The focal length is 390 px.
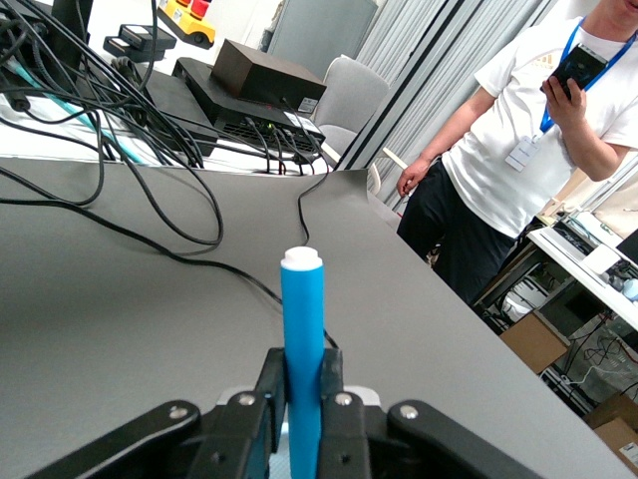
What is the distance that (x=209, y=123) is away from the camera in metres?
0.586

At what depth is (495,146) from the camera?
43.85 inches

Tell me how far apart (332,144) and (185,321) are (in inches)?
52.70

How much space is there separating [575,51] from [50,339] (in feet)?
3.311

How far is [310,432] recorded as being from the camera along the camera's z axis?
0.151 m

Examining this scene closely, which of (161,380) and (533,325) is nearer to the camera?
(161,380)

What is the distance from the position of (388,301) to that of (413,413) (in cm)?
42.6

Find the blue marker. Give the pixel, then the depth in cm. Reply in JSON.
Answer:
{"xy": [301, 330], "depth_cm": 14.0}

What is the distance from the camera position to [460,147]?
1.217 metres

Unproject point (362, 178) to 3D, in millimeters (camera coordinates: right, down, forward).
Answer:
(80, -124, 762)

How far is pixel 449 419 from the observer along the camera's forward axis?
0.106 metres

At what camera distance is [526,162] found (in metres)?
1.079

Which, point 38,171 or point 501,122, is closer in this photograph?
point 38,171

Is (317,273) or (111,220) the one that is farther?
(111,220)

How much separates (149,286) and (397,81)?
53.9cm

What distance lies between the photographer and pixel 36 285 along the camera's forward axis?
274 millimetres

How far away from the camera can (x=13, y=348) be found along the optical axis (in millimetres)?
237

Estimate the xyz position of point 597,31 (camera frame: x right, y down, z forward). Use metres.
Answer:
(0.703, -0.534, 0.976)
